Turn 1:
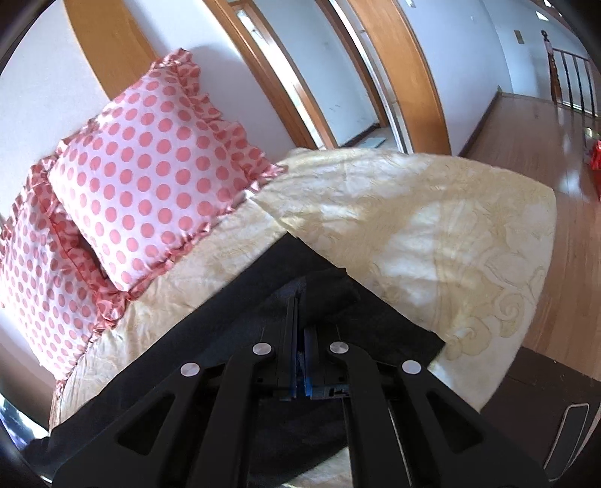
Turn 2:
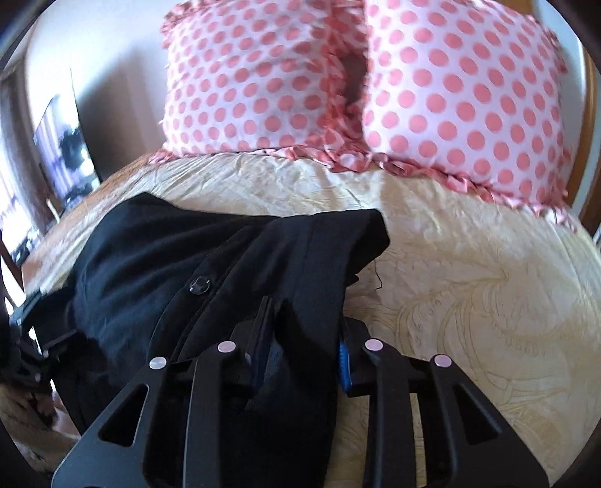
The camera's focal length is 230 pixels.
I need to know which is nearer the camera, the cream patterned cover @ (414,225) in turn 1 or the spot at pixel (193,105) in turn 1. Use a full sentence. Of the cream patterned cover @ (414,225) in turn 1 and the spot at pixel (193,105) in turn 1, the camera is closer to the cream patterned cover @ (414,225) in turn 1.
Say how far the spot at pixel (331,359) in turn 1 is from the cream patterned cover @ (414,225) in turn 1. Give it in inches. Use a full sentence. The cream patterned cover @ (414,225) in turn 1 lies at a distance from the spot at pixel (331,359) in turn 1 of about 6.1 inches.
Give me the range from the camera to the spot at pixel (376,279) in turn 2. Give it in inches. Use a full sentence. The spot at pixel (376,279) in turn 2 sits 7.2 inches from the camera.
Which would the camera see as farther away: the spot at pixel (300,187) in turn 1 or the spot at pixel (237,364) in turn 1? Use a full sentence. Between the spot at pixel (300,187) in turn 1 and the spot at pixel (237,364) in turn 1, the more distant from the lens is the spot at pixel (300,187) in turn 1.
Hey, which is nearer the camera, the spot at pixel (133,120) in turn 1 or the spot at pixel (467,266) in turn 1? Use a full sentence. Looking at the spot at pixel (133,120) in turn 1 and the spot at pixel (467,266) in turn 1, the camera sits closer to the spot at pixel (467,266) in turn 1.
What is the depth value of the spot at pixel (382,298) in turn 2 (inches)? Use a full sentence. The camera's distance to the spot at pixel (382,298) in turn 2 comes out to 6.7 inches.
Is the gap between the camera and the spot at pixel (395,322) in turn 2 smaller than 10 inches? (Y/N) Y.
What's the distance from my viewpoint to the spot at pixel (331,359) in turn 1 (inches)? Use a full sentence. From where the picture was taken, the spot at pixel (331,359) in turn 1 is about 2.9 inches away.
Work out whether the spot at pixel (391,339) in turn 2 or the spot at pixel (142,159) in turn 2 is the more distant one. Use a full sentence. Comparing the spot at pixel (142,159) in turn 2 and the spot at pixel (391,339) in turn 2, the more distant object is the spot at pixel (142,159) in turn 2.
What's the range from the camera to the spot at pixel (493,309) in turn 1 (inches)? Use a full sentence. Along the camera's viewing axis, the spot at pixel (493,309) in turn 1 is 4.1 inches out.
